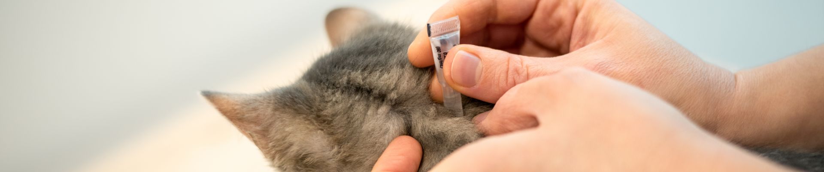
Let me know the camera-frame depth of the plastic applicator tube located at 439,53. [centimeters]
27.6 centimeters.
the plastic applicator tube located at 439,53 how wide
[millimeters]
15 millimeters or so.
